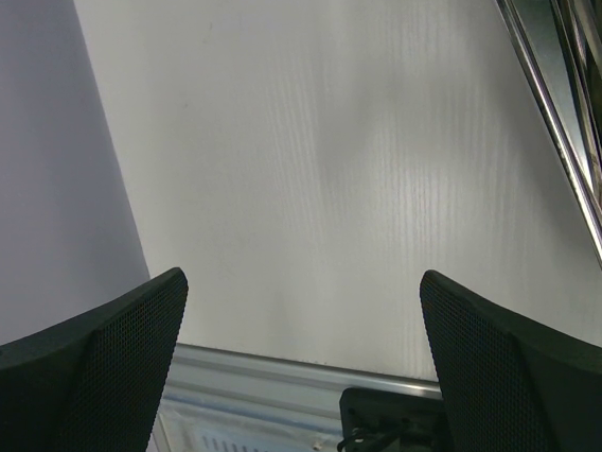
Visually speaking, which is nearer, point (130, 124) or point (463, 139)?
point (463, 139)

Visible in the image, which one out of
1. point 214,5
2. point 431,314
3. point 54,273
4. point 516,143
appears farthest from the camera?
point 54,273

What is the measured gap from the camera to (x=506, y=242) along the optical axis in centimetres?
23.2

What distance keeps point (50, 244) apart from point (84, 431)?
0.278 metres

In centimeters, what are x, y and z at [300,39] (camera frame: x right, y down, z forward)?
(0.0, -10.5, 23.0)

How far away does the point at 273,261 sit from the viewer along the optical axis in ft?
0.971

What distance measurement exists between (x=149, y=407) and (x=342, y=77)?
187 mm

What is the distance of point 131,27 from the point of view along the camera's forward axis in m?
0.266

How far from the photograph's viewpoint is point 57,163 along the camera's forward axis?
316 mm

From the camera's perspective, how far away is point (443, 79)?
21.2 cm

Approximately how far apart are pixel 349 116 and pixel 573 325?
17.8 centimetres

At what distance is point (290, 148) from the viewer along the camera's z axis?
258 millimetres

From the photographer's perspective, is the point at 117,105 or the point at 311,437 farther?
the point at 311,437

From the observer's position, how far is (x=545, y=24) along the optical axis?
7.35 inches

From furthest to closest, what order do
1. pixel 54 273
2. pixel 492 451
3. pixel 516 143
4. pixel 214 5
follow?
1. pixel 54 273
2. pixel 214 5
3. pixel 516 143
4. pixel 492 451

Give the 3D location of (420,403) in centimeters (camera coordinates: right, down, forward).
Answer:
(8.6, 12.8, 29.7)

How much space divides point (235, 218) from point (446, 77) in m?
0.163

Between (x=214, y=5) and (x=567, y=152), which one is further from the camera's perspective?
(x=214, y=5)

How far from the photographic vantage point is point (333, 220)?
26.6 centimetres

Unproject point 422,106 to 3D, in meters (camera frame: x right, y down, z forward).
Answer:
(0.065, -0.064, 0.221)

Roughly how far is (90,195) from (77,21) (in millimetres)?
130

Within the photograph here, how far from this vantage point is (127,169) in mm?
314

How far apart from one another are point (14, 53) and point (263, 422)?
13.50 inches
